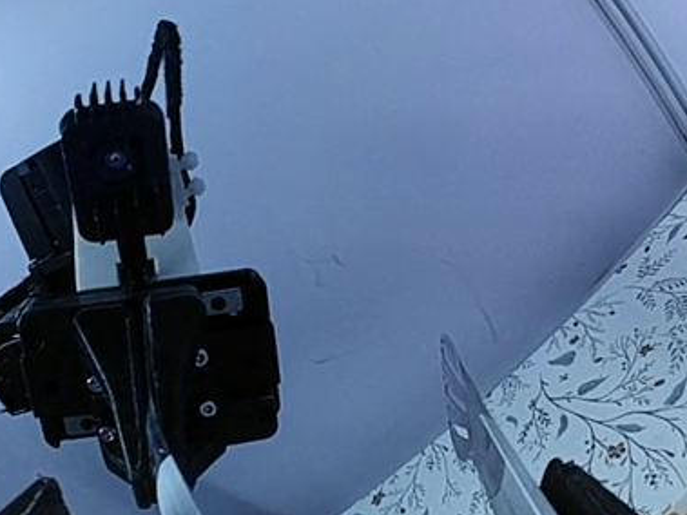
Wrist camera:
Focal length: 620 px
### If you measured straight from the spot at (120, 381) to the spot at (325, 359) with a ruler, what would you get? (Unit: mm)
493

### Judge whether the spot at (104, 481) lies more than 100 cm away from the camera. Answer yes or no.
no

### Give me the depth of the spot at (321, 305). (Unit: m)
0.656

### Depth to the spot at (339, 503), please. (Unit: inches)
27.9

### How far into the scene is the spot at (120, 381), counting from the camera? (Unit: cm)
18.4

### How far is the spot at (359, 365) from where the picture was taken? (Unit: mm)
677

